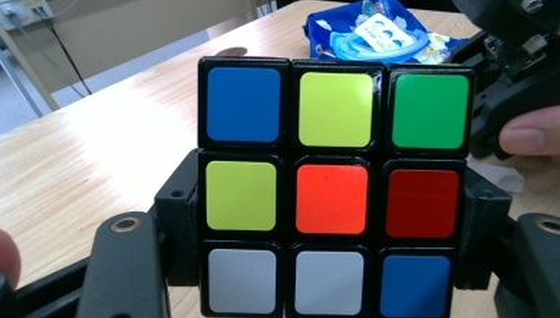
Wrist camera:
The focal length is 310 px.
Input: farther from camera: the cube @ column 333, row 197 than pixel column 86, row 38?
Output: No
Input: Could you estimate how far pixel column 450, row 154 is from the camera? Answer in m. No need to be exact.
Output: 0.07
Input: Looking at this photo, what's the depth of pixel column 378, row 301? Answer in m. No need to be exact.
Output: 0.07
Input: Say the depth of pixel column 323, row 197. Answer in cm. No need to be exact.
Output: 7
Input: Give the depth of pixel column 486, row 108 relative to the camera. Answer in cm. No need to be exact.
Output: 16
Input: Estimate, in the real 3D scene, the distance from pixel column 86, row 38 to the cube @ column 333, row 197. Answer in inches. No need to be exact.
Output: 62
